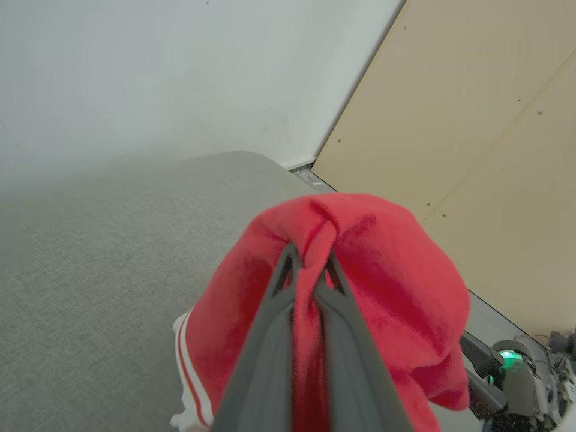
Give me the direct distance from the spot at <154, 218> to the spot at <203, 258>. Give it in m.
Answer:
0.079 m
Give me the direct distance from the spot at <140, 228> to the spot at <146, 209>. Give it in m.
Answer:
0.038 m
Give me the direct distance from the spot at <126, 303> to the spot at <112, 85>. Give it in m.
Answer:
0.382 m
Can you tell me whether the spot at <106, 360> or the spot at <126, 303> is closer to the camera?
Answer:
the spot at <106, 360>
